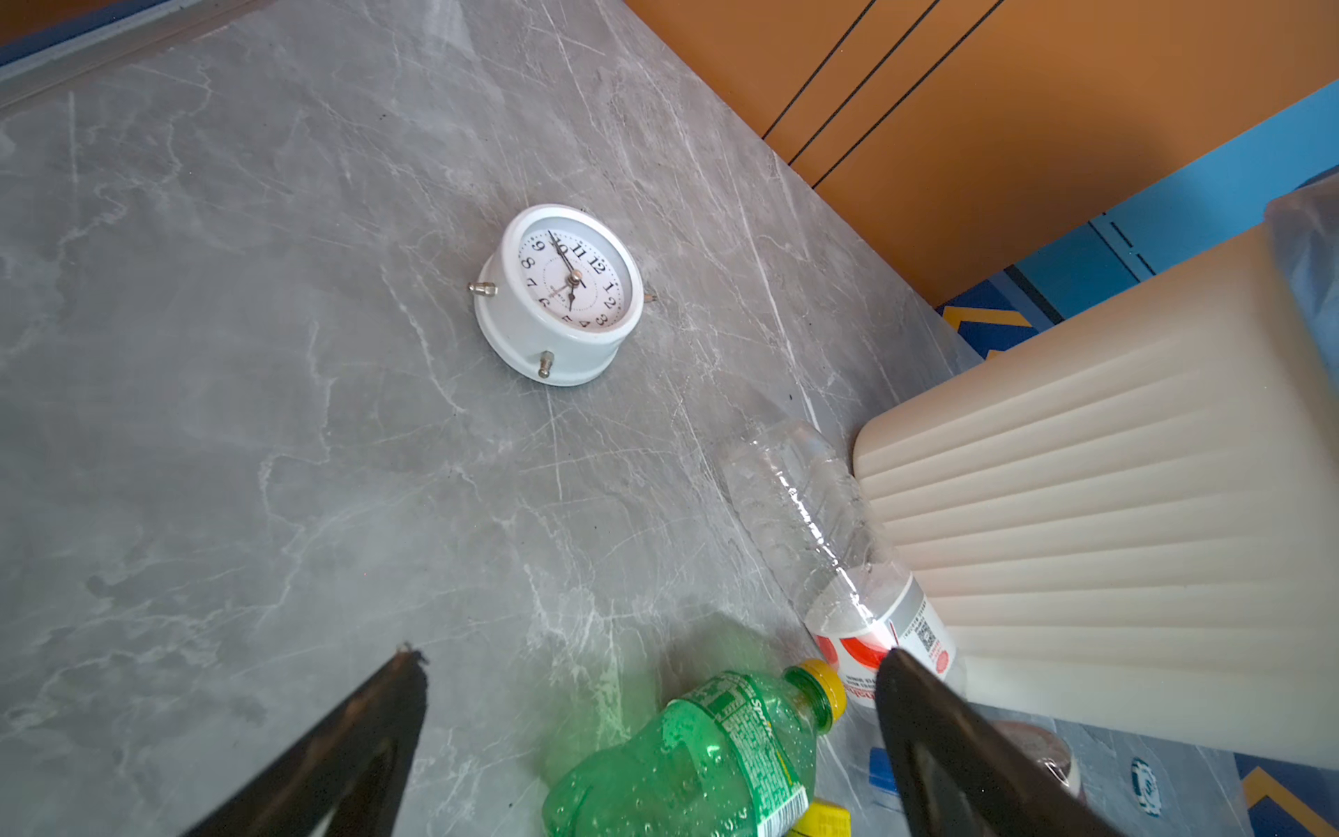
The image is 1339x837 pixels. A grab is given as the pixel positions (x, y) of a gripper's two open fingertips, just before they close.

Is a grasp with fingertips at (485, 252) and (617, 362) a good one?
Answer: Yes

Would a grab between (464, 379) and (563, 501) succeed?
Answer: No

